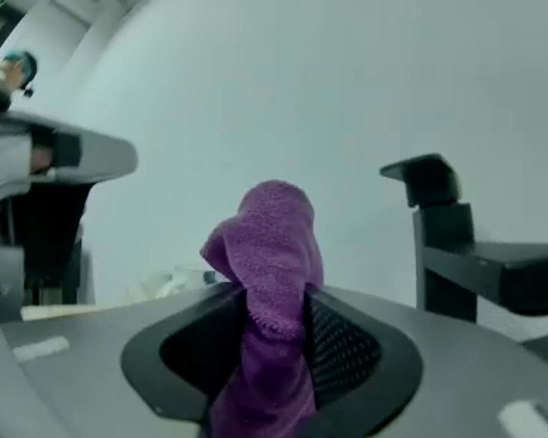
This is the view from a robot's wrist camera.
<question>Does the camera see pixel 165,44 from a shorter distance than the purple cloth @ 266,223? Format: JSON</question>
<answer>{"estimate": false}</answer>
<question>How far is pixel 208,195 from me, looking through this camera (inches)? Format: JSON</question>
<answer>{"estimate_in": 13.1}</answer>
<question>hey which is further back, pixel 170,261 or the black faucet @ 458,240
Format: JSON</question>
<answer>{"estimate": "pixel 170,261"}</answer>
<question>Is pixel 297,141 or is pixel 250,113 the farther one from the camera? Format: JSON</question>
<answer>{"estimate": "pixel 250,113"}</answer>
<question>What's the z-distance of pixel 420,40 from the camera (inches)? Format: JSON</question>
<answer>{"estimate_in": 7.7}</answer>
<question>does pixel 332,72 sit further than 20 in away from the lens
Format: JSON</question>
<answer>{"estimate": false}</answer>
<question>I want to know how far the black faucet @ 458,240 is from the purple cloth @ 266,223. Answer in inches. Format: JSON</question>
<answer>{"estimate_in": 5.3}</answer>
